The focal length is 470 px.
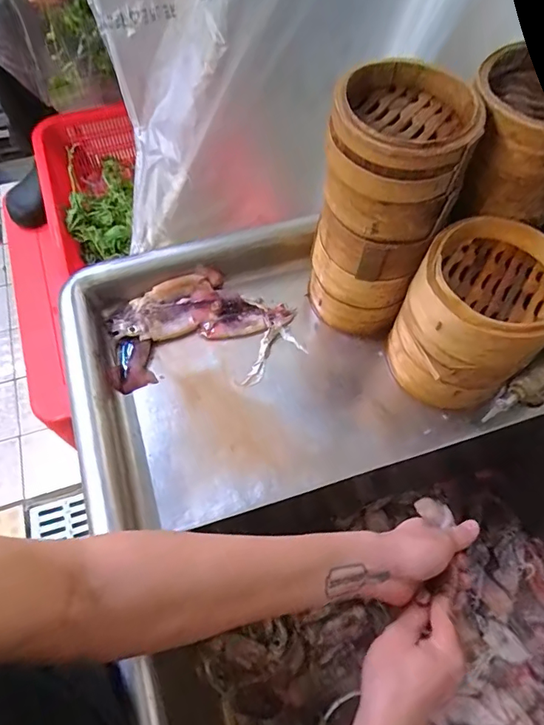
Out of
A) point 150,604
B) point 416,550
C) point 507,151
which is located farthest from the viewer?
point 507,151

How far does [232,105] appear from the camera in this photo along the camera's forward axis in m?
0.559

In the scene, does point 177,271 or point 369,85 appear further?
point 177,271

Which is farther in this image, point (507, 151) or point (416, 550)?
point (507, 151)

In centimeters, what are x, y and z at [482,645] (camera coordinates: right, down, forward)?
(34.0, 45.7, 76.1)

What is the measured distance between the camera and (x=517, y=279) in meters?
0.531

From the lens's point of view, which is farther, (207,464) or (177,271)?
(177,271)

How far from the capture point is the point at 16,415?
1.497 m

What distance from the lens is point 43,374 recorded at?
0.912m

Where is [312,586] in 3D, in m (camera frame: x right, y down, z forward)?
(0.033, 0.186, 0.391)

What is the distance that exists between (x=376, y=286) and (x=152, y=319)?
0.305m

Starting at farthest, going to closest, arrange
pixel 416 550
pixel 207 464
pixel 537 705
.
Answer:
pixel 537 705 → pixel 207 464 → pixel 416 550

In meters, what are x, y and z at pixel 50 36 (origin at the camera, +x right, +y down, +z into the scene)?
(-0.351, -0.515, 0.745)

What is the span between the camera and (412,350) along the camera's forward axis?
1.916 ft

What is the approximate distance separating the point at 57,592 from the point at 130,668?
8.00 inches

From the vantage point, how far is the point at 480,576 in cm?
77.9

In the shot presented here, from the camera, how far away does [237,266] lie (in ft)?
2.259

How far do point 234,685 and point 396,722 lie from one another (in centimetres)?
45.5

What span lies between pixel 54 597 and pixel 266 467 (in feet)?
1.084

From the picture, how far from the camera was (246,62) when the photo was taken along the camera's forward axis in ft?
1.721

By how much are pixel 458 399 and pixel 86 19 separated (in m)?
0.876

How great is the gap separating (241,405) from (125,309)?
0.219m

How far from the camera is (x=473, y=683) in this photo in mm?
752
